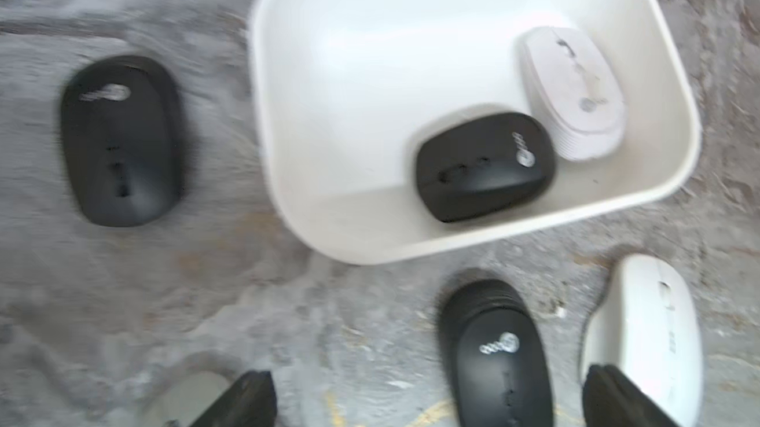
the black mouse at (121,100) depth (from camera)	21.5 centimeters
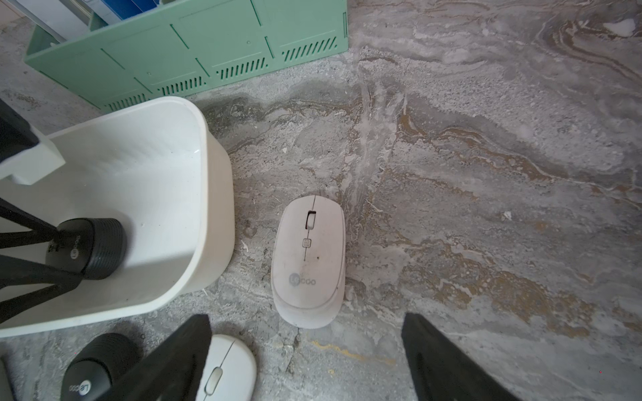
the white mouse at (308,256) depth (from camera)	17.4 centimeters
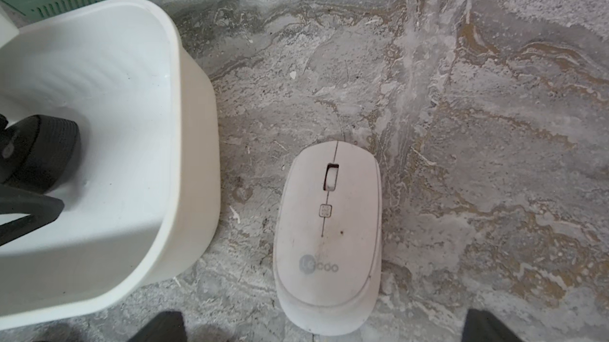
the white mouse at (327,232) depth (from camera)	17.3 centimeters
